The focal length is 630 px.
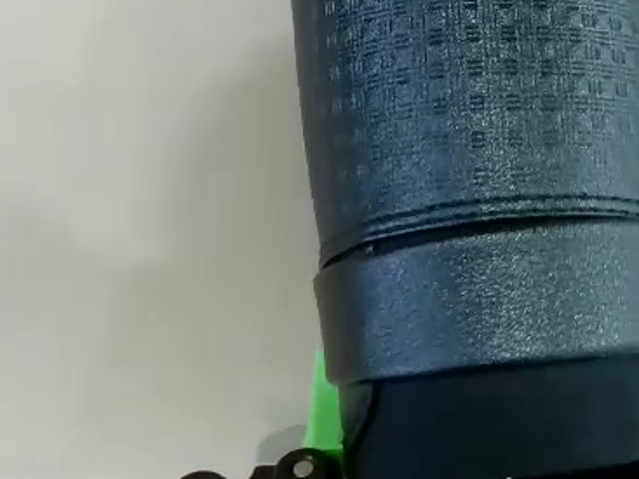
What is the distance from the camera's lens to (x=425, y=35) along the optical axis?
0.292 ft

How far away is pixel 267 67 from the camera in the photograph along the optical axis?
6.33 inches

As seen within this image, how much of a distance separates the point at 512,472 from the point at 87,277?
0.471 feet

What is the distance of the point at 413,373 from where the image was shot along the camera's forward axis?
3.62 inches

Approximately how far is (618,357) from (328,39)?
0.222ft

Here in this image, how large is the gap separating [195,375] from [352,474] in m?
0.112

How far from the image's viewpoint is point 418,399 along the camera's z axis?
0.092 m

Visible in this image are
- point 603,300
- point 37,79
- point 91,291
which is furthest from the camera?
point 91,291

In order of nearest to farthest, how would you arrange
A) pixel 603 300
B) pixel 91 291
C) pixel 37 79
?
pixel 603 300 < pixel 37 79 < pixel 91 291

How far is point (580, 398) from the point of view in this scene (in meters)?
0.086

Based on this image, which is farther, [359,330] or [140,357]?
[140,357]

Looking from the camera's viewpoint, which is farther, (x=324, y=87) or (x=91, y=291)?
(x=91, y=291)

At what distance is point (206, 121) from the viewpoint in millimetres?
167

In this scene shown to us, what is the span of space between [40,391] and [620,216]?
7.79 inches

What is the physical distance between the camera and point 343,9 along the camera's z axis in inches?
3.78

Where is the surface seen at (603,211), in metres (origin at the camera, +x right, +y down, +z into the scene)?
(0.041, -0.004, 0.086)

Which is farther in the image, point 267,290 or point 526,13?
point 267,290

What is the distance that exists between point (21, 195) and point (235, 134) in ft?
0.224

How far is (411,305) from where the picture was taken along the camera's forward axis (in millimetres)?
92

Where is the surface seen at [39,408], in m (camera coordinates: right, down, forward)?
(-0.103, 0.063, 0.212)

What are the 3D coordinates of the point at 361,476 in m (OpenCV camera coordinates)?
(0.007, 0.040, 0.101)

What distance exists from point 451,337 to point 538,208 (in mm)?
22

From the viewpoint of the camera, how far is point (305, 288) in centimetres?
19.2
